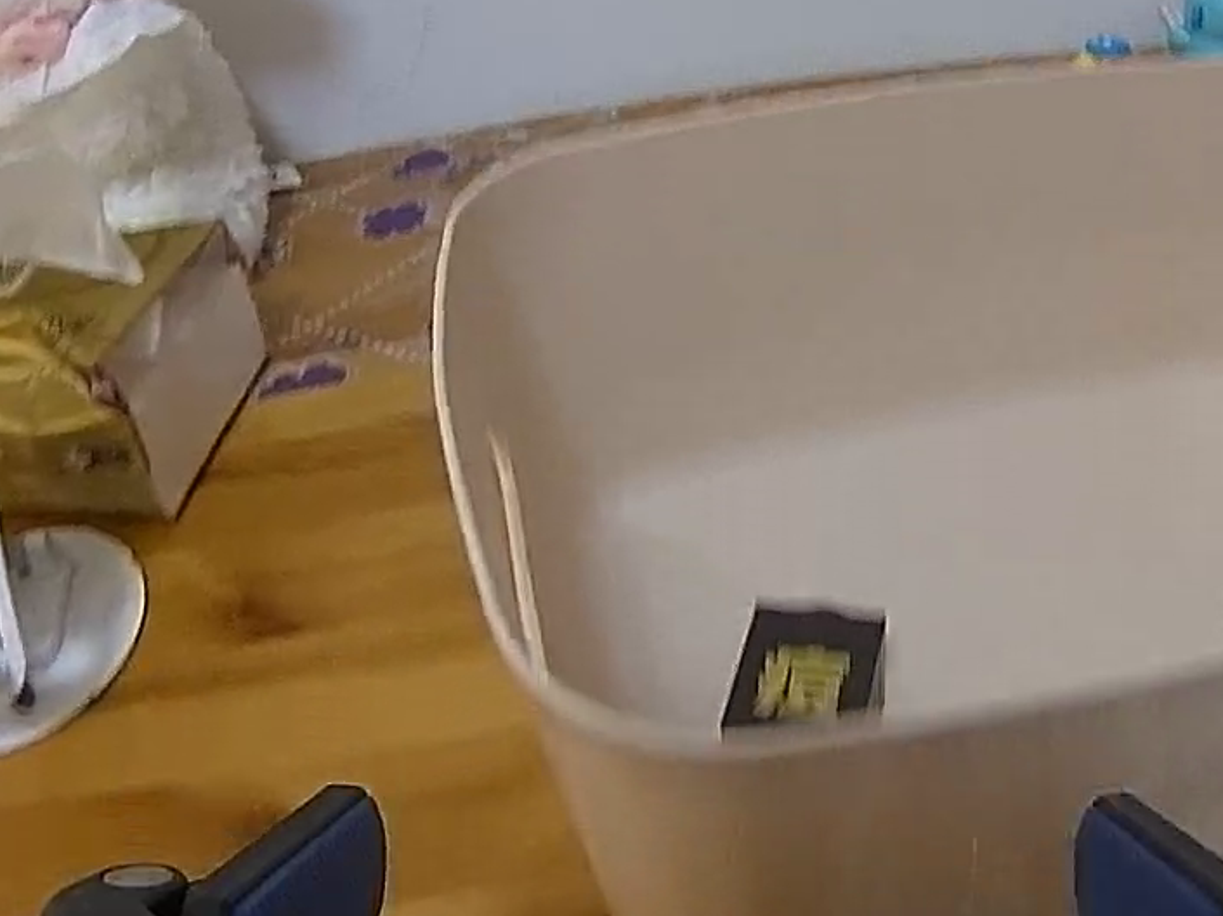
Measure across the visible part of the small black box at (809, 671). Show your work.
True size ≈ 3.5 cm
Edge pixels: (735, 668), (882, 675)
Size in pixels = √((882 − 735)² + (675 − 668)²) = 147 px
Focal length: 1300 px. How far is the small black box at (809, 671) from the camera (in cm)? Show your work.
Depth = focal length × true size / size in pixels = 1300 × 3.5 / 147 = 31.0 cm
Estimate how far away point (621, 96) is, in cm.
62.0
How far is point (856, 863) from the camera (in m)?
0.205
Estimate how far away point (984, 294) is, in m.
0.380
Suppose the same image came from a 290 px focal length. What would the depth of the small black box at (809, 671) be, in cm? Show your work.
Depth = focal length × true size / size in pixels = 290 × 3.5 / 147 = 6.9 cm
